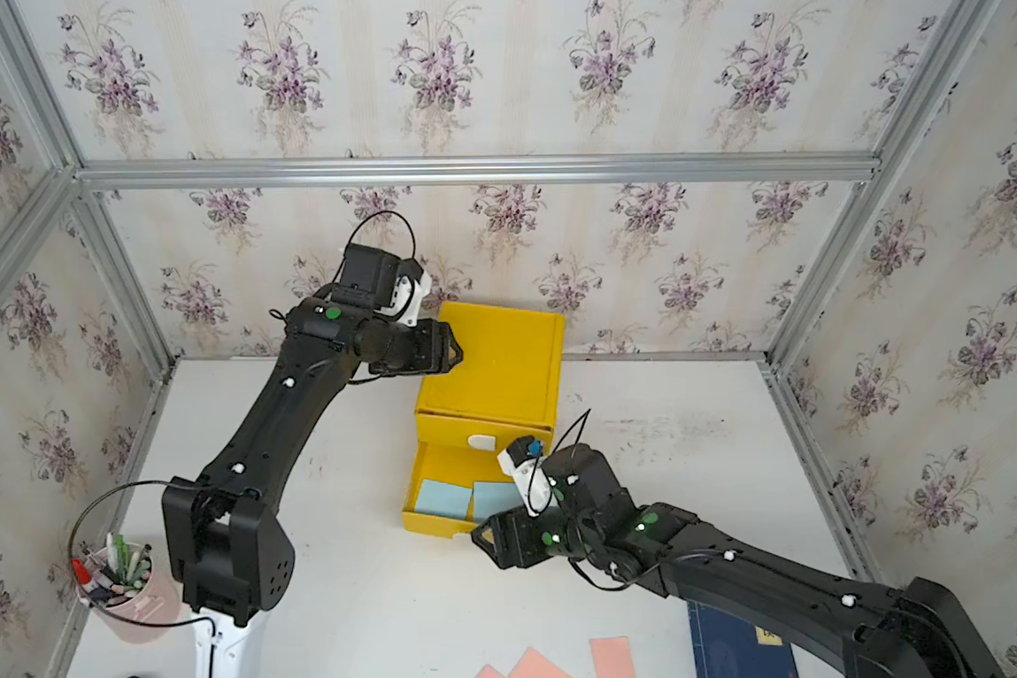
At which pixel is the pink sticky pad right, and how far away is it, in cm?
(613, 662), 87.7 cm
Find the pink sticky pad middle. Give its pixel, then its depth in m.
(537, 675), 0.866 m
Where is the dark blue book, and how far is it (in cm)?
(733, 663), 86.0 cm
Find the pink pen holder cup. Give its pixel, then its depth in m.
(96, 573), 0.835 m
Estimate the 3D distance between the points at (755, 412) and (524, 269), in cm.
49.2
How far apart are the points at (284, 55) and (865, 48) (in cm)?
77.6
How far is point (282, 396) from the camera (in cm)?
59.5
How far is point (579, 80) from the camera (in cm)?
90.4
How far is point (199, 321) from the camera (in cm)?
120.4
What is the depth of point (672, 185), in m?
1.028
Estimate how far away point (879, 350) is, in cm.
102.2
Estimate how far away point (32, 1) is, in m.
0.806
